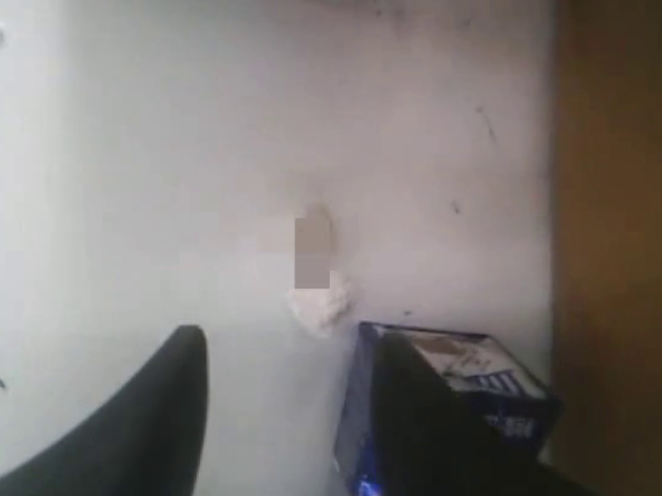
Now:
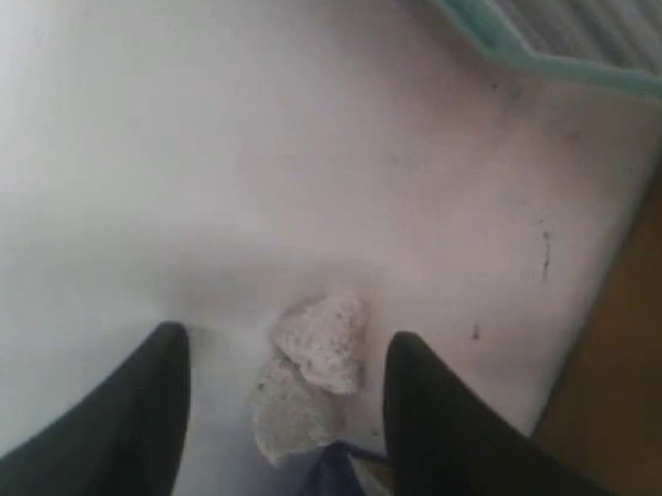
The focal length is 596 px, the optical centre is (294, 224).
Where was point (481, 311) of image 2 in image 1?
[452, 185]
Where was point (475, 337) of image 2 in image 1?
[457, 211]
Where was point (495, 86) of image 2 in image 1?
[380, 14]
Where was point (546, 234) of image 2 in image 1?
[480, 108]
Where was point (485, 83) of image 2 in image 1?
[371, 15]
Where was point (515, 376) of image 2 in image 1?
[510, 231]
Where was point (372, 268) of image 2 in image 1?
[345, 180]
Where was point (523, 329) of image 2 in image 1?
[497, 189]
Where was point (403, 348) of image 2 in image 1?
on the gripper
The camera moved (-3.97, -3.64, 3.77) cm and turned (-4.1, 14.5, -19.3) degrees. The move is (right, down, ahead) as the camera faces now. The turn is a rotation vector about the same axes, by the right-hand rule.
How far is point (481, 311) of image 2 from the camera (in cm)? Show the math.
In image 1: (452, 185)
Lens distortion: small
Corrected for the turn = (452, 185) rotated by (4.1, -14.5, 19.3) degrees = (312, 173)
Shift in x = 312 - 481 = -169 px
Pixels from centre = 312 - 294 = 18 px
Depth = (focal length * move right - pixels from centre * move ahead) / shift = (596 * (-3.97) - 18 * 3.77) / (-169) = (-2366.12 - 67.86) / (-169) = -2433.98 / (-169) = 14.4 cm
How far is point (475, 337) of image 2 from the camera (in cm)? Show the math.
In image 1: (457, 211)
Lens distortion: small
Corrected for the turn = (457, 211) rotated by (4.1, -14.5, 19.3) degrees = (307, 198)
Shift in x = 307 - 475 = -168 px
Pixels from centre = 307 - 294 = 13 px
Depth = (focal length * move right - pixels from centre * move ahead) / shift = (596 * (-3.97) - 13 * 3.77) / (-168) = (-2366.12 - 49.01) / (-168) = -2415.13 / (-168) = 14.4 cm
